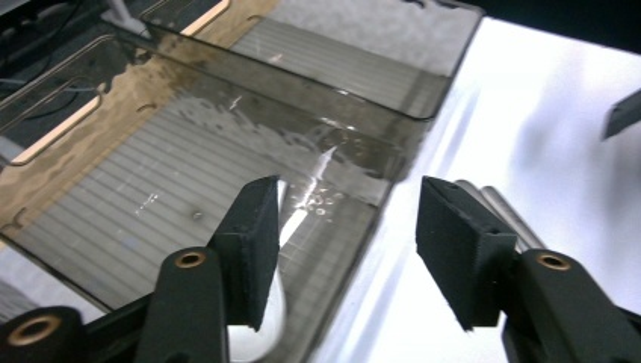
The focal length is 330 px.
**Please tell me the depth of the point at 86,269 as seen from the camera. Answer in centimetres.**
23.6cm.

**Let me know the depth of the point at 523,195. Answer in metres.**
0.269m.

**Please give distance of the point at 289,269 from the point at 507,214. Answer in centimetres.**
17.4cm.

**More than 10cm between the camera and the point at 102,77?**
Yes.

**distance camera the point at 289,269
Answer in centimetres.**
23.6cm.

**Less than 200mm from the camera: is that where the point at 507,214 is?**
No.

